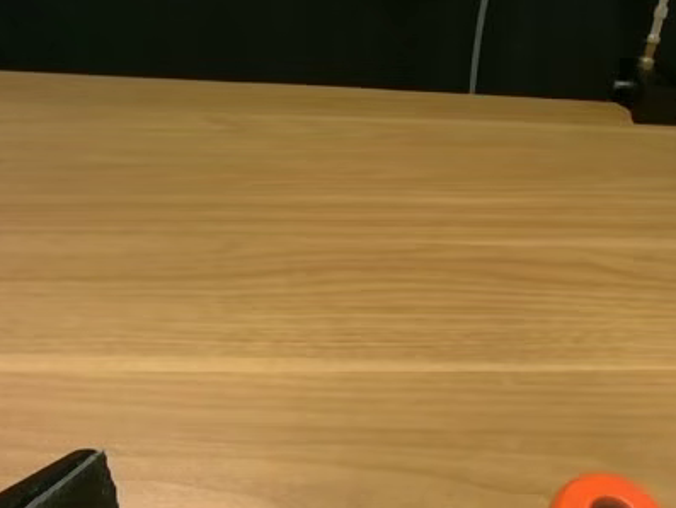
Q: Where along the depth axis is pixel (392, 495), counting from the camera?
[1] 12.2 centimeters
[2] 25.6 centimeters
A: 2
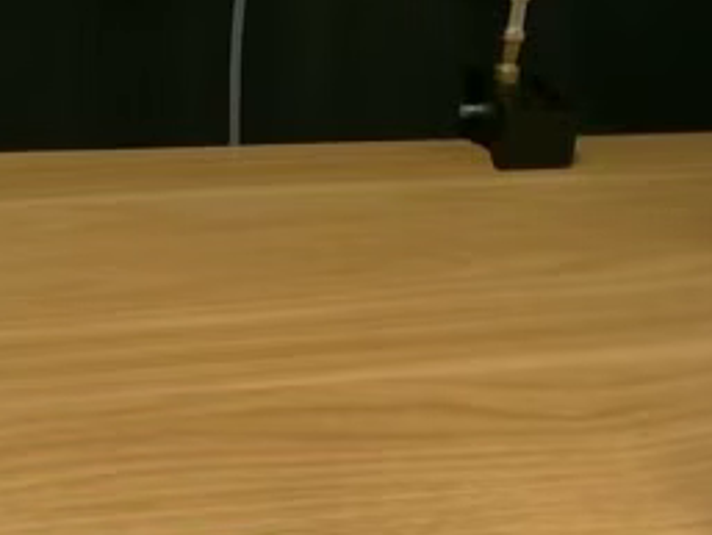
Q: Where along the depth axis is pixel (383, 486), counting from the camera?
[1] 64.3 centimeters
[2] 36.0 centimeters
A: 2
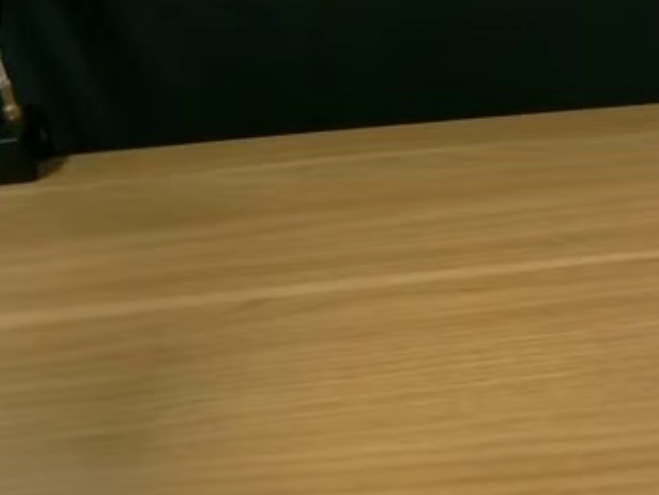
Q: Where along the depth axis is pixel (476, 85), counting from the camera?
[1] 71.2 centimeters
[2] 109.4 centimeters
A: 1
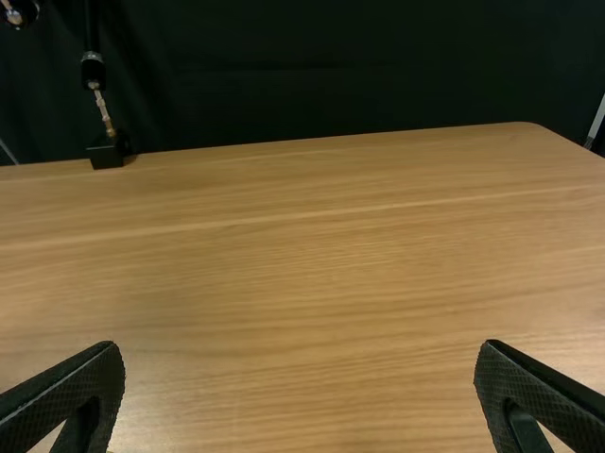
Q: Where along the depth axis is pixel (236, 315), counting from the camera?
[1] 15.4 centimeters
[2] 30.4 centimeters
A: 2
